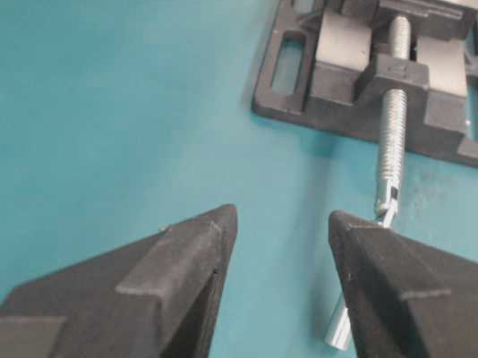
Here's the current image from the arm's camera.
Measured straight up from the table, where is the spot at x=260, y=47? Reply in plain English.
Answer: It's 0.0 centimetres up.
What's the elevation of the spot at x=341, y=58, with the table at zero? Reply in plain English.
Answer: Its height is 2.6 centimetres.
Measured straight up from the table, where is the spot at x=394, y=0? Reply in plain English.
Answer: Its height is 4.6 centimetres.
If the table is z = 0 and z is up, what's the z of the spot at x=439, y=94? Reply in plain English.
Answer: It's 2.6 centimetres up.
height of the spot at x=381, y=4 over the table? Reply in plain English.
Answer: It's 4.4 centimetres up.
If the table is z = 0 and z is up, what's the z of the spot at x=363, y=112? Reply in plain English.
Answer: Its height is 2.2 centimetres.
